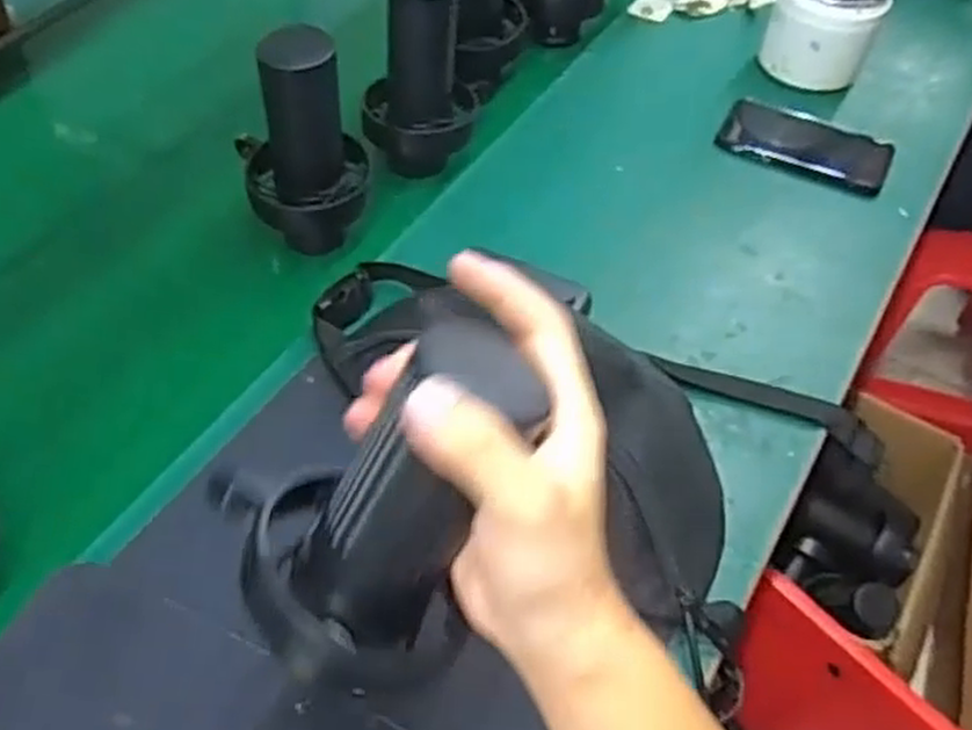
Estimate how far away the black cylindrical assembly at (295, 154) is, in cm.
67.1
